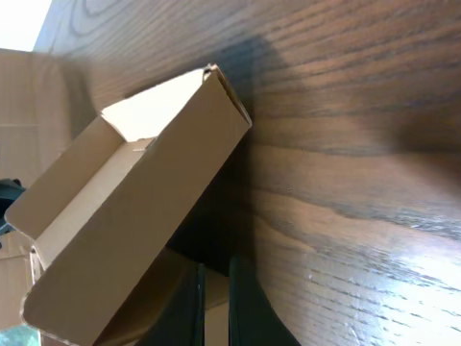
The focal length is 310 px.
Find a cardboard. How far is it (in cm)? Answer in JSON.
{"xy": [101, 210], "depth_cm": 12.2}
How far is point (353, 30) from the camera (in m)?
0.12
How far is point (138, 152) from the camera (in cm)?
28.1
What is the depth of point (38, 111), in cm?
86.1
